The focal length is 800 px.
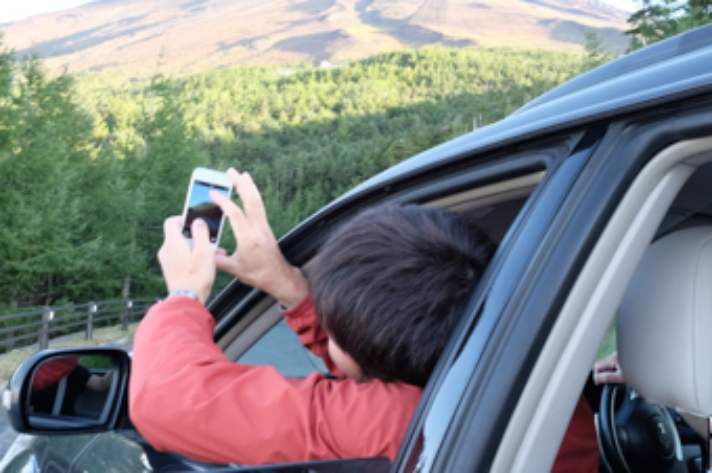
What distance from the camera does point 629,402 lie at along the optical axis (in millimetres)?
2420

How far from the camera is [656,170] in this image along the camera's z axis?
1125 millimetres

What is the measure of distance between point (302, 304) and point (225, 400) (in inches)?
23.5

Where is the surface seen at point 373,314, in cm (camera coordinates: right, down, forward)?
(3, 13, 132)

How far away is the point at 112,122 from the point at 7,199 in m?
43.7

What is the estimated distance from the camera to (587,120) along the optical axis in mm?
1191

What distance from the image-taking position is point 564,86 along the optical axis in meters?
1.78

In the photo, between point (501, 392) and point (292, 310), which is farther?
point (292, 310)

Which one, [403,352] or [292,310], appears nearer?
[403,352]

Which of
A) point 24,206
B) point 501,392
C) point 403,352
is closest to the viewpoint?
point 501,392

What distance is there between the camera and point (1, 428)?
9606mm

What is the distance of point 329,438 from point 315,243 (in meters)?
0.82

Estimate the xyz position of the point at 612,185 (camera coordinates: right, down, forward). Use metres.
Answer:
(0.37, -0.07, 1.12)

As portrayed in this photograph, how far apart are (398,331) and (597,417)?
139 cm

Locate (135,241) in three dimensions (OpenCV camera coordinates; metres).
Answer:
(-9.19, 0.21, 35.15)

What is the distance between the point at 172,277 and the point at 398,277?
0.49 metres

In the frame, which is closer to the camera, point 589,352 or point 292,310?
point 589,352

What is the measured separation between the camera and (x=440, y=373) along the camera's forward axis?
3.88ft

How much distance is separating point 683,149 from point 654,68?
0.64ft

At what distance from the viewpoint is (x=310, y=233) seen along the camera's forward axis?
1994mm

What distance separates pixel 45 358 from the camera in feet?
5.90

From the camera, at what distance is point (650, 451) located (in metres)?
2.32

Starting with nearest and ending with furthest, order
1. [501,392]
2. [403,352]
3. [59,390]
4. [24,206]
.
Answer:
[501,392]
[403,352]
[59,390]
[24,206]
